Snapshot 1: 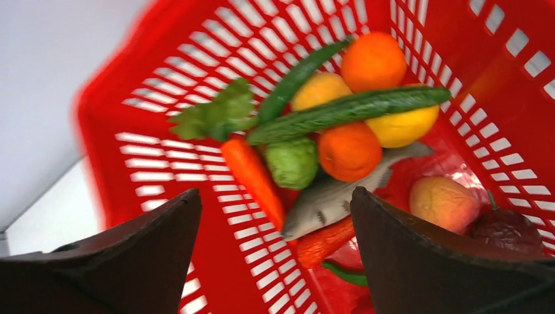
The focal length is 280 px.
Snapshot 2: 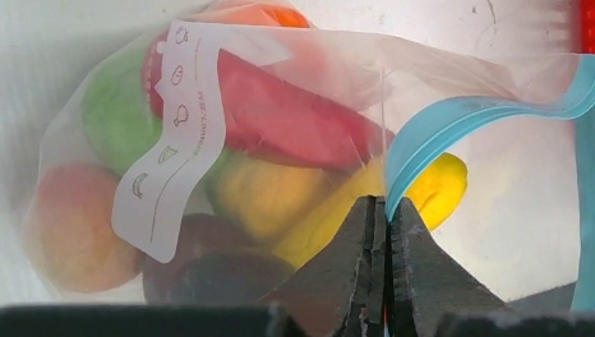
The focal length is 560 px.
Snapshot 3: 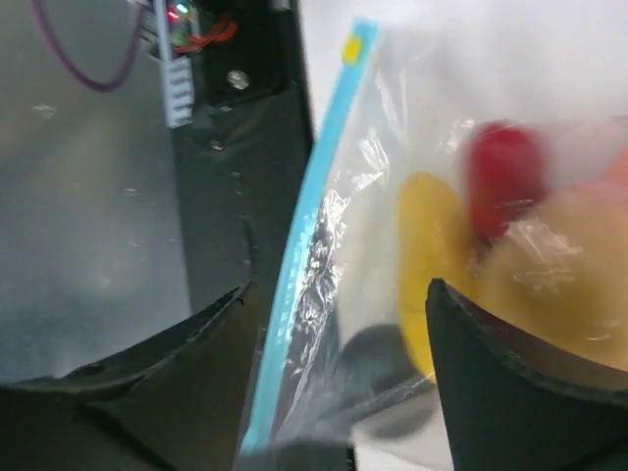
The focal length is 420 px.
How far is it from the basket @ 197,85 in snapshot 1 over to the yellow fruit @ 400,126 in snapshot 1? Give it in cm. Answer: 22 centimetres
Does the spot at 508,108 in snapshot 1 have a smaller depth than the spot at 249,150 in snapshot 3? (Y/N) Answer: Y
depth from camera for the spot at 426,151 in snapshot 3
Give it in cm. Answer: 29 centimetres
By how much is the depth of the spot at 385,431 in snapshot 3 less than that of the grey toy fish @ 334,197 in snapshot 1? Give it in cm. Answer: 5 centimetres
